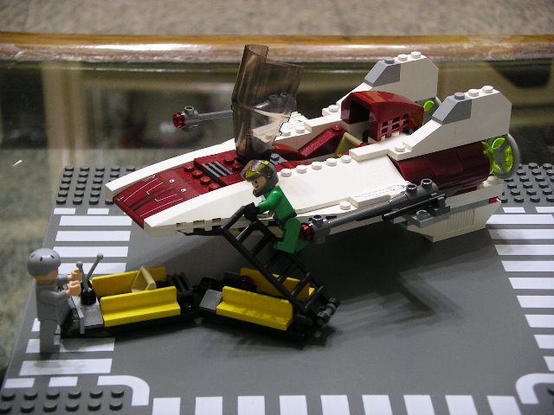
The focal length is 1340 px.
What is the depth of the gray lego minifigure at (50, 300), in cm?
53.5
